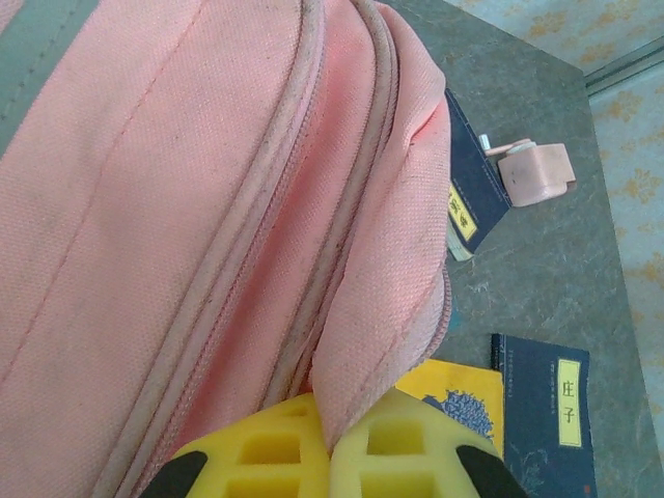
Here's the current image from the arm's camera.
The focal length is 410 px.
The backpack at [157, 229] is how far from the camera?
roughly 101 mm
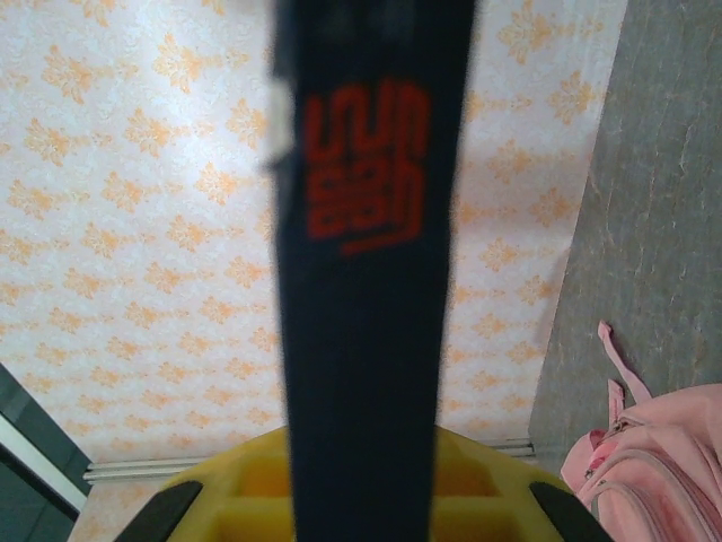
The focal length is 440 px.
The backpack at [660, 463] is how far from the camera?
roughly 316 mm
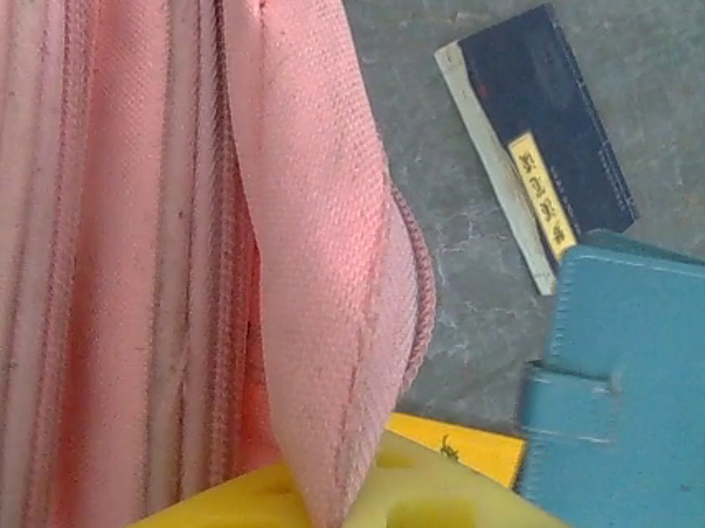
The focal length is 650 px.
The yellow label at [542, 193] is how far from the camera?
roughly 457 mm
